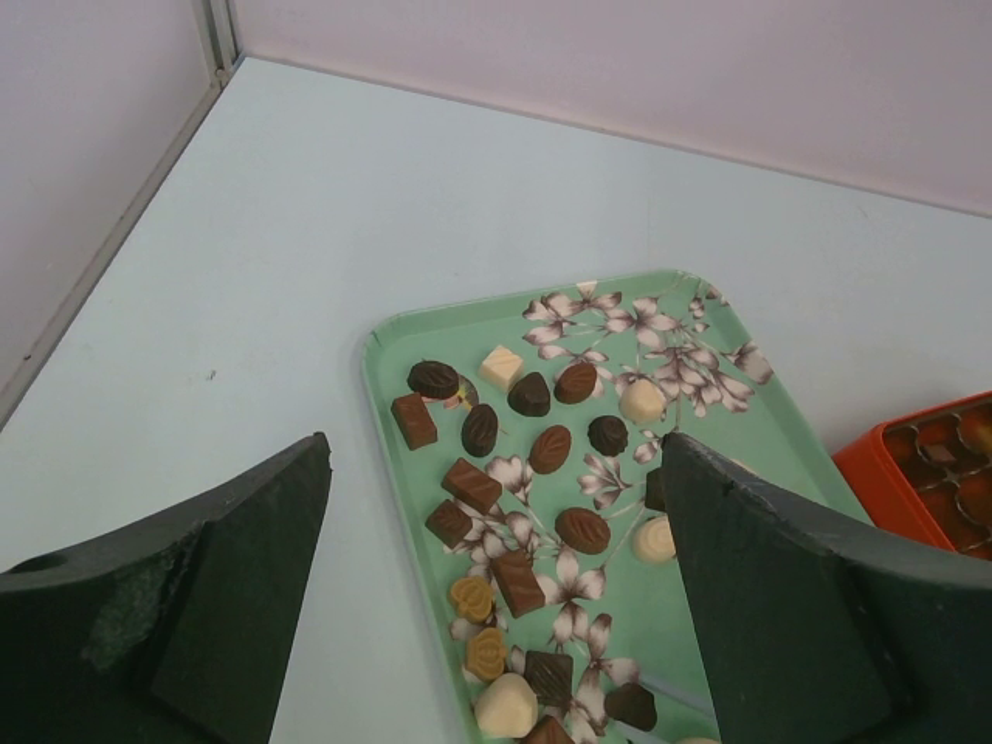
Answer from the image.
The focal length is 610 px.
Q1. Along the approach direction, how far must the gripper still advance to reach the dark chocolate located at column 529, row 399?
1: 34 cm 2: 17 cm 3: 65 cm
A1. 2

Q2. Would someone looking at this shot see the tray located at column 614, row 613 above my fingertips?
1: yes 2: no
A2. 2

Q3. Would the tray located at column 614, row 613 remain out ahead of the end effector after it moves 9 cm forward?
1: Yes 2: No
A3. 2

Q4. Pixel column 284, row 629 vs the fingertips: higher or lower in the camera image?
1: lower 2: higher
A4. 1

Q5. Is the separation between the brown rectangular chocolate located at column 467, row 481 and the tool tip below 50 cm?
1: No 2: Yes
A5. 2

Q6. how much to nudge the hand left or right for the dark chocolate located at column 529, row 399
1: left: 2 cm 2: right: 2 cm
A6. 2

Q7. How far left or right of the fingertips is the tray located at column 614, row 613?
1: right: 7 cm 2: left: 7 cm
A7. 1

